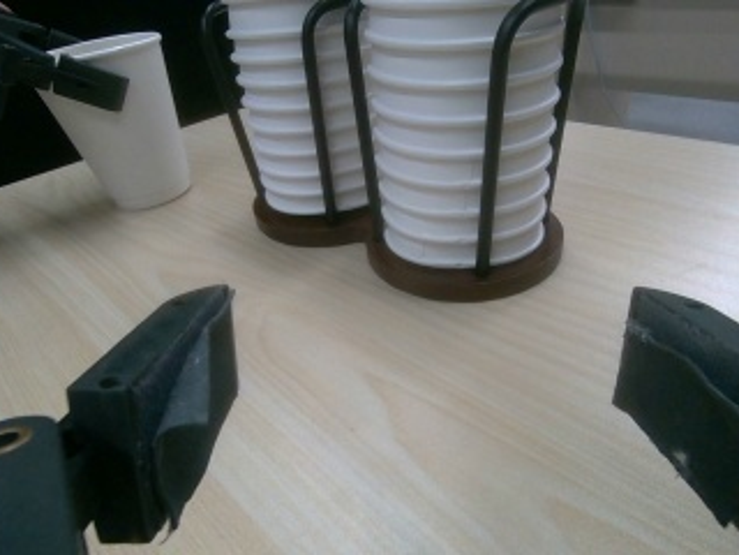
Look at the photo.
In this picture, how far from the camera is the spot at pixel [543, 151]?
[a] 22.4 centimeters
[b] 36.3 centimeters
a

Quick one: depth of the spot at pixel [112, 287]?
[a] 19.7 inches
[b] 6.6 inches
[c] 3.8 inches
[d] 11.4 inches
d

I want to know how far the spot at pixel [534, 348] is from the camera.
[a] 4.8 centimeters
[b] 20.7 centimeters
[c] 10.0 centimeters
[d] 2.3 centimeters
b

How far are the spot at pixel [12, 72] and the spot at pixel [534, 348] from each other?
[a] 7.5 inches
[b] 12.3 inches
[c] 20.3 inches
b

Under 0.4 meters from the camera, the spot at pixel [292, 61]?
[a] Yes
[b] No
a

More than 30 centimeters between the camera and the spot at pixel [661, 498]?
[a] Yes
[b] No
b

